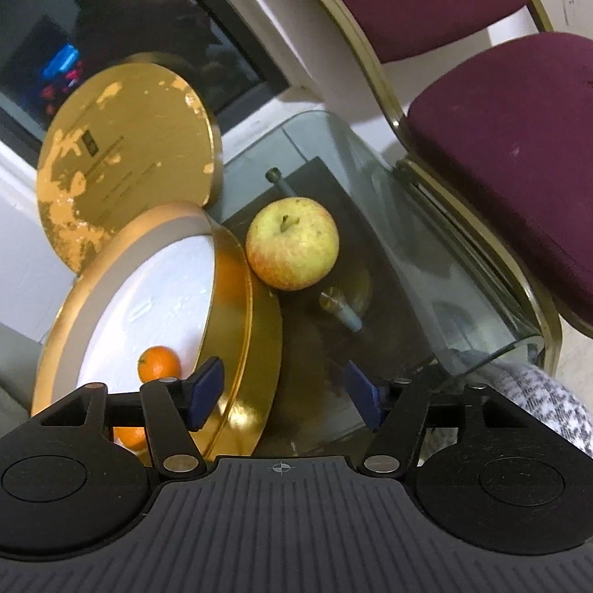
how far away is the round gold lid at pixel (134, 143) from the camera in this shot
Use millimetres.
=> 432 mm
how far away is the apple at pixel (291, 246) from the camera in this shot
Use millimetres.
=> 255 mm
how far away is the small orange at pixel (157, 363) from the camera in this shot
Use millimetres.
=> 293 mm
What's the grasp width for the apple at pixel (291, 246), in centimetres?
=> 7.5 cm
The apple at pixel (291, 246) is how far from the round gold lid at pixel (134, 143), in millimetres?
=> 340 mm
